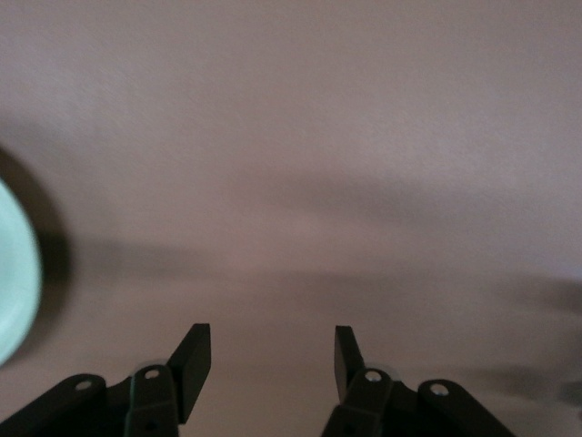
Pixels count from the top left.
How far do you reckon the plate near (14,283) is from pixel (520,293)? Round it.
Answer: It comes to 42 centimetres.
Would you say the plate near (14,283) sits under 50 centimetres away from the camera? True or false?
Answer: true
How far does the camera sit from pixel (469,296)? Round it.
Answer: The depth is 32 centimetres.
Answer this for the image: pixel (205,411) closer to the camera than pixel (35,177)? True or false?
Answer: false
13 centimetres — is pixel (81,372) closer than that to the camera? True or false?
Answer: false
